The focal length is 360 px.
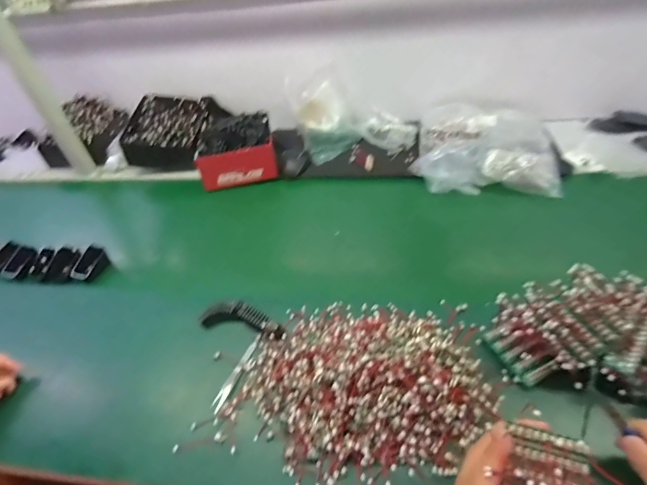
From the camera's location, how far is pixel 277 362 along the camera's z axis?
0.53 metres

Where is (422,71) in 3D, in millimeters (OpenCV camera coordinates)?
(328, -568, 1204)

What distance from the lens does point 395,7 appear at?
0.99 metres

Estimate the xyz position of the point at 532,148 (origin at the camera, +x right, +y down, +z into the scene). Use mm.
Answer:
(494, -222, 855)

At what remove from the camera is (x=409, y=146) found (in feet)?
3.45

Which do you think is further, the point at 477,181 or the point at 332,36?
the point at 332,36

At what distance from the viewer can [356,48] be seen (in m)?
1.13

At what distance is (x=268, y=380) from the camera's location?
0.51 meters

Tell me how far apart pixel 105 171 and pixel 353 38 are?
2.749 feet

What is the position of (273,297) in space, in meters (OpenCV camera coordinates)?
(-0.141, 0.153, 1.018)

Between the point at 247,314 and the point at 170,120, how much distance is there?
744 mm

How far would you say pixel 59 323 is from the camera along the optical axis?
2.209ft

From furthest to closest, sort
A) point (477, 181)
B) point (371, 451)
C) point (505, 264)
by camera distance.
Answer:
point (505, 264), point (477, 181), point (371, 451)

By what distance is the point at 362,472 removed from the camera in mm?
426

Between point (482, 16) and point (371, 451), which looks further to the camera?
point (482, 16)

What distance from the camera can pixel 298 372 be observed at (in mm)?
494

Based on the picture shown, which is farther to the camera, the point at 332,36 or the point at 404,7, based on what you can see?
the point at 332,36

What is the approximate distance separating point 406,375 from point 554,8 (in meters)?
1.02

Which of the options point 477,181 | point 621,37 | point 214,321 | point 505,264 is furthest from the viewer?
point 621,37

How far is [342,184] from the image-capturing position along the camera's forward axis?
0.93 metres

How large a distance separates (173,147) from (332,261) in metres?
0.54

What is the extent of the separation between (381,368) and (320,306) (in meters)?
0.60

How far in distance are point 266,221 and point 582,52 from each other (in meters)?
1.04
